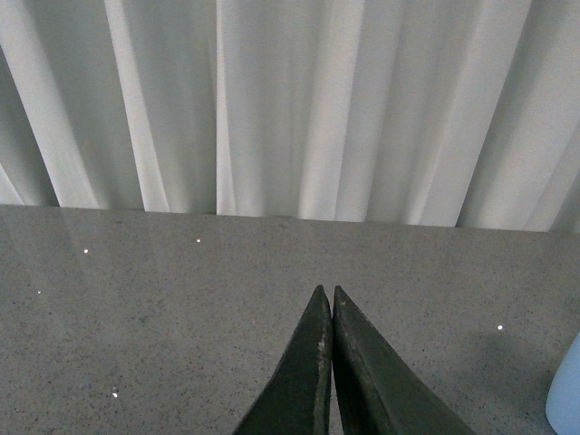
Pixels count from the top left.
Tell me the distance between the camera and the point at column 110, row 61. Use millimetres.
about 532 mm
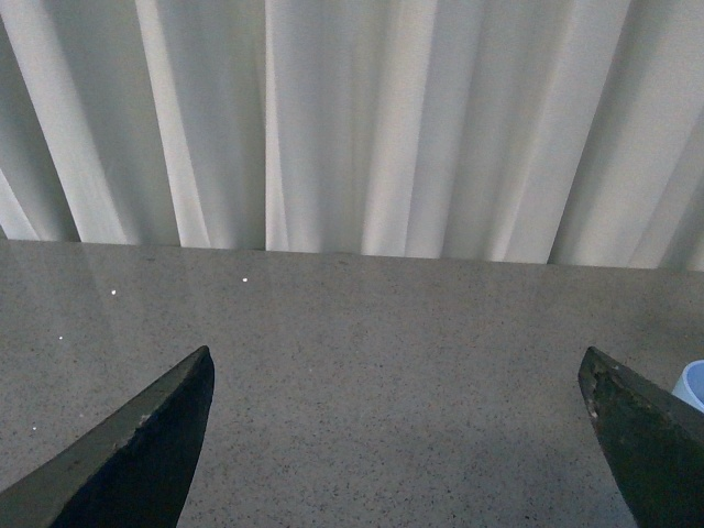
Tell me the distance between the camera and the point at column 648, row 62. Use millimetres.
about 524 mm
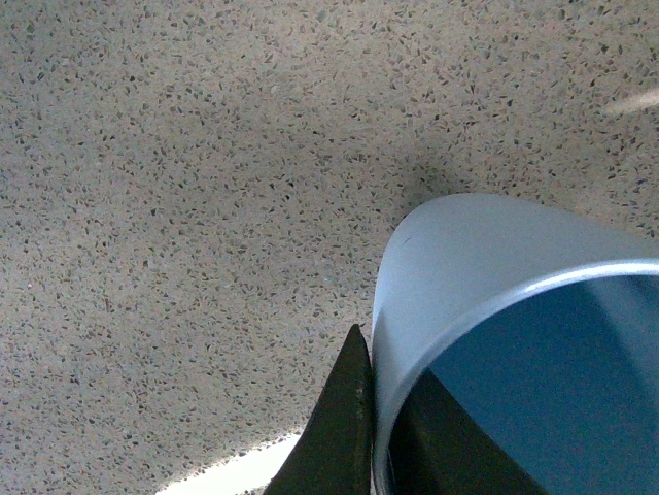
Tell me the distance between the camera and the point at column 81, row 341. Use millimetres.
about 205 mm
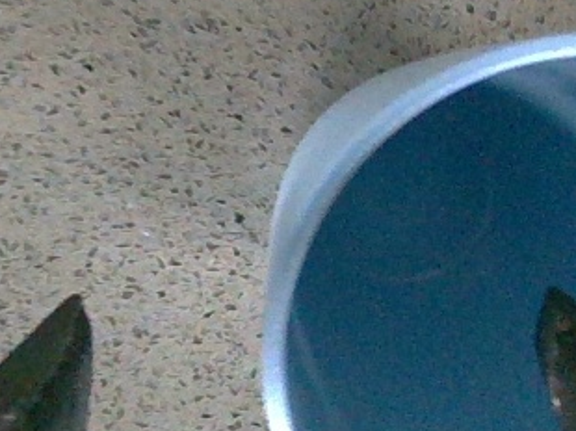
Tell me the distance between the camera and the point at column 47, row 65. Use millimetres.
about 186 mm
